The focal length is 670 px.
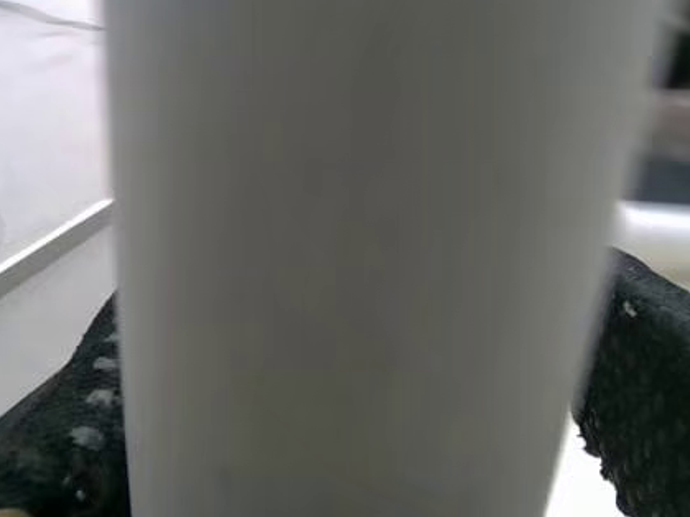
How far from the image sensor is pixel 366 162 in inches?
2.14

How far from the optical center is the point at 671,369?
0.067m

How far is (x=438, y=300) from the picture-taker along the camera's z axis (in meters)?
0.060

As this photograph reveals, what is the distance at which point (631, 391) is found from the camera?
7.2 cm

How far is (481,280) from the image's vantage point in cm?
6.1

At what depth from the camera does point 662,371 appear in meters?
0.068

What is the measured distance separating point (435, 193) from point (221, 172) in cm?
1.9

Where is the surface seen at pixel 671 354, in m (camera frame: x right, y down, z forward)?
(0.033, 0.010, 0.067)

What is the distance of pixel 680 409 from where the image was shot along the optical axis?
0.065 meters

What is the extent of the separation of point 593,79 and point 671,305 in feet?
0.096

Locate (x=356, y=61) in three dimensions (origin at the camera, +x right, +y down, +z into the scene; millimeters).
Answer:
(1, -16, 52)

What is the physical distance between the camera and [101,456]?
0.058 meters

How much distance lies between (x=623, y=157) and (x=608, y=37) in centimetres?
1.3

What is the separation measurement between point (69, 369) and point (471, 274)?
4.2 cm

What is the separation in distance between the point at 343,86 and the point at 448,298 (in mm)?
21

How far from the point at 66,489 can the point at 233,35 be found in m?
0.040

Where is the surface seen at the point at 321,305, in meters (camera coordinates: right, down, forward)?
(-0.002, 0.004, 0.059)

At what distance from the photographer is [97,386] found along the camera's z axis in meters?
0.064
